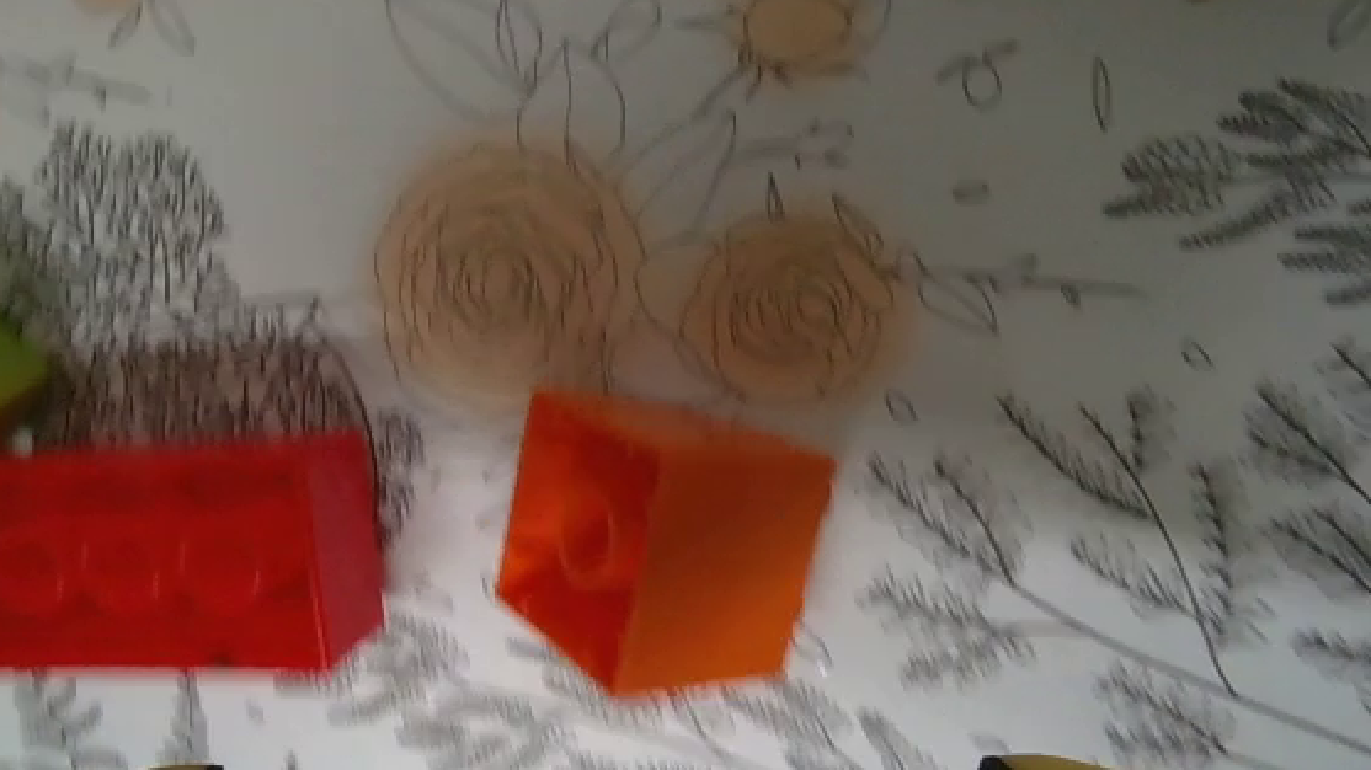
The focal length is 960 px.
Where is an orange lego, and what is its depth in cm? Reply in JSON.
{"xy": [663, 539], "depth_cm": 11.2}
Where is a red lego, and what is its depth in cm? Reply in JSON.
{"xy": [146, 552], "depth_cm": 13.4}
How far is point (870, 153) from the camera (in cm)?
12.8
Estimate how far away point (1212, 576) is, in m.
0.128
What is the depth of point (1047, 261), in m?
0.126
